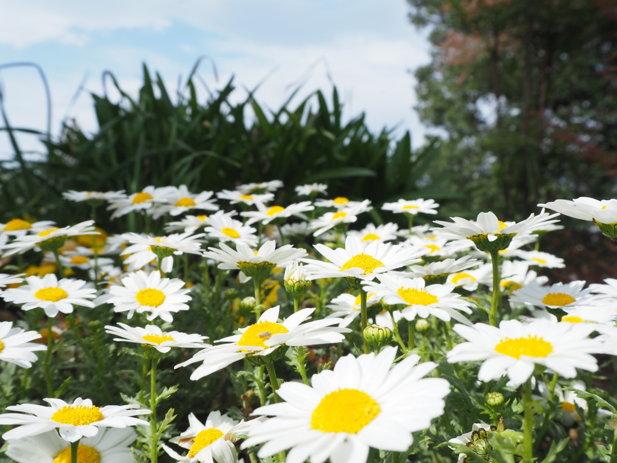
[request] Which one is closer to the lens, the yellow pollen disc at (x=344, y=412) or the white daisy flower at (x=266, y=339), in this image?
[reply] Looks like the yellow pollen disc.
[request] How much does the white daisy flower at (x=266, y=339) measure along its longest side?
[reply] Roughly 41 mm.
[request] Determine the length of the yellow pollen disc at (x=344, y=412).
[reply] around 14 mm
